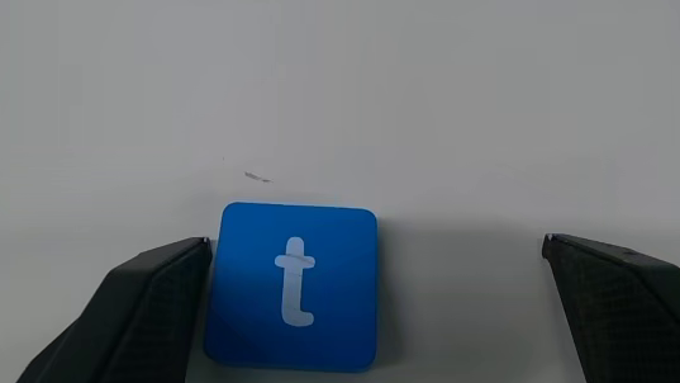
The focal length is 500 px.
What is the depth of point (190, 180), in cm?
11.8
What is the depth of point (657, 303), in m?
0.069
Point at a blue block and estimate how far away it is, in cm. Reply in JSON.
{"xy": [293, 294], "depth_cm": 9.5}
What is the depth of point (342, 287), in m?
0.096
